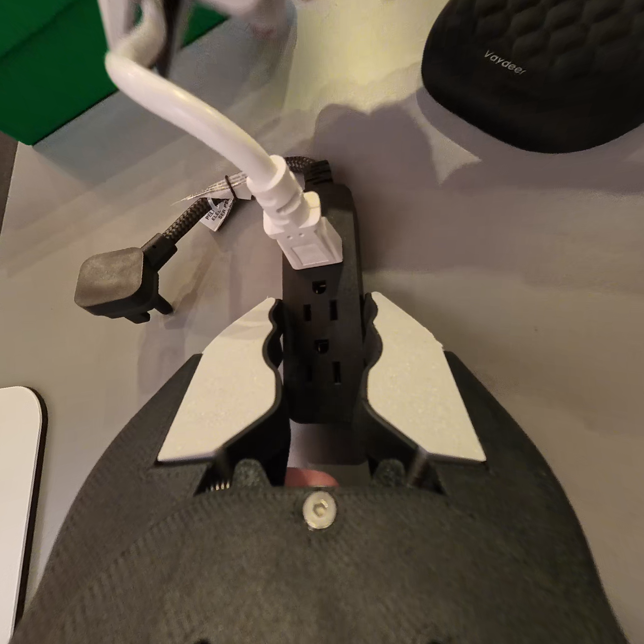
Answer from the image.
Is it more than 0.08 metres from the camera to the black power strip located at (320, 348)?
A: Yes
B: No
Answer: A: Yes
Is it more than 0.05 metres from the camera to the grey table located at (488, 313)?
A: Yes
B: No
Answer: A: Yes
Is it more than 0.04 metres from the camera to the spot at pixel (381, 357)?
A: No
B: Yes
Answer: B: Yes
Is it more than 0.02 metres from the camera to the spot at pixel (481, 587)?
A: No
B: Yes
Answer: B: Yes
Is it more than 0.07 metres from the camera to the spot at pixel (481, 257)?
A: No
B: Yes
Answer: B: Yes
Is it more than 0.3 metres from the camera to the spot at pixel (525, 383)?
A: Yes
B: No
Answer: B: No
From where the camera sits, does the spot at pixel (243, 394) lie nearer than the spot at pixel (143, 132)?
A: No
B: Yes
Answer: B: Yes
